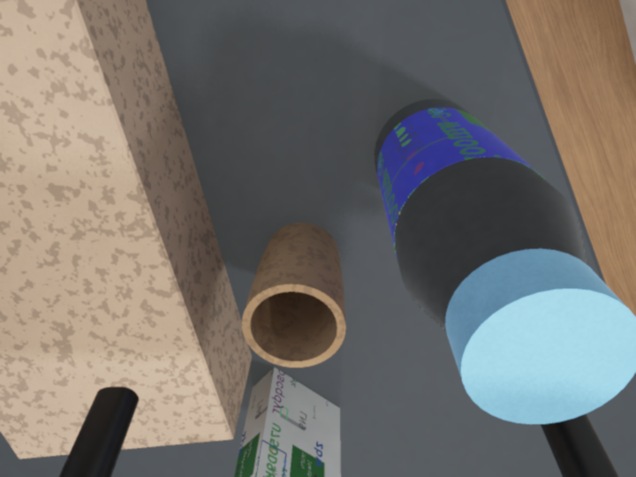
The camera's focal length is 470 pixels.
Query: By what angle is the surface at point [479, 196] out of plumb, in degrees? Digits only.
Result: 19
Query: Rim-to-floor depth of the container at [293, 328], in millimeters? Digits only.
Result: 49
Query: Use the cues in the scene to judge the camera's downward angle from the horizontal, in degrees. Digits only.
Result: 63
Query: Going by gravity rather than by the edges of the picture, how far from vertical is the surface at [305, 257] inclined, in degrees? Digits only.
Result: 1
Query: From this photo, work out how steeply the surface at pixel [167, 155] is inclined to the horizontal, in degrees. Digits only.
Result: 90
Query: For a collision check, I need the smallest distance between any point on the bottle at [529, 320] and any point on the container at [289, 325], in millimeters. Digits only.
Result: 29
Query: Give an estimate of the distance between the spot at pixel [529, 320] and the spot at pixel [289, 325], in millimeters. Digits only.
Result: 121
